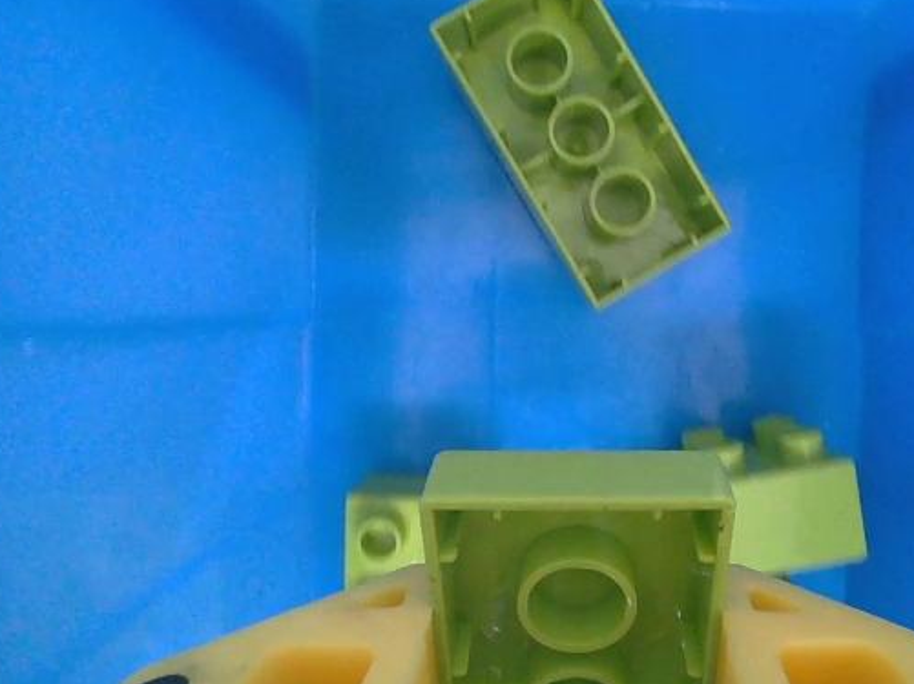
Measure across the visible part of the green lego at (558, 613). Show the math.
Actual size ≈ 3.0 cm
Endpoints: (435, 613), (719, 613)
Size in the image = 719 - 435 = 284 px
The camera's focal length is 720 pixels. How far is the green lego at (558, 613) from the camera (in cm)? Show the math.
Depth = focal length * actual size / size in the image = 720 * 3.0 / 284 = 7.6 cm
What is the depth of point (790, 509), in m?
0.134
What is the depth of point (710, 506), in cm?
7.1
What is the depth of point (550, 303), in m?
0.161
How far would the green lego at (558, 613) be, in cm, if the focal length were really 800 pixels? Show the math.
Depth = focal length * actual size / size in the image = 800 * 3.0 / 284 = 8.5 cm
